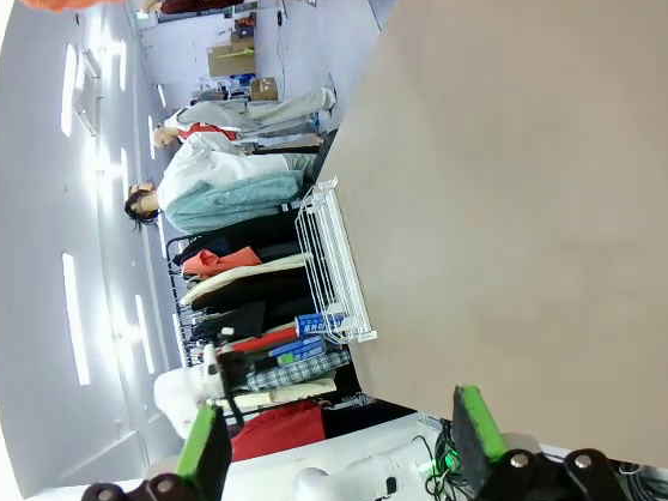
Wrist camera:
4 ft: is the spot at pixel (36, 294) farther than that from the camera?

Yes

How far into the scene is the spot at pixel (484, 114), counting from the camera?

1.5 ft

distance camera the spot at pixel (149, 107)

17.1 ft

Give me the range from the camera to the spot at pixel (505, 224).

1.5 ft

